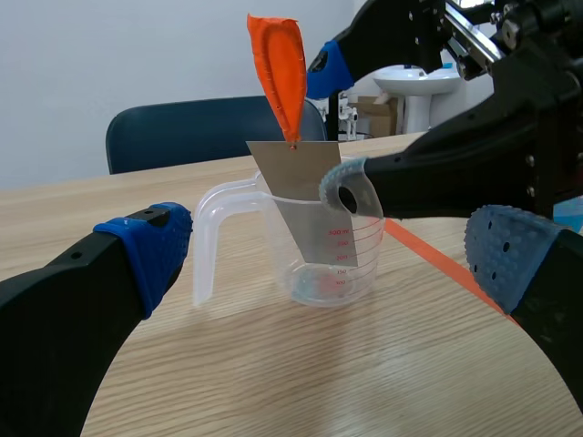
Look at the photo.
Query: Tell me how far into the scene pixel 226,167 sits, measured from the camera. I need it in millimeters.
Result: Estimated at 561 mm.
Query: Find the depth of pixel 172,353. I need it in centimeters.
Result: The depth is 22 cm.
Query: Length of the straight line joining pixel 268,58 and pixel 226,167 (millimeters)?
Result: Around 450 mm.
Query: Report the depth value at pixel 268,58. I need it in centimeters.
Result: Estimated at 12 cm.
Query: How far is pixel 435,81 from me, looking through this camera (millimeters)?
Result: It's roughly 2122 mm from the lens.
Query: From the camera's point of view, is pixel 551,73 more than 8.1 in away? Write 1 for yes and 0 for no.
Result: 0
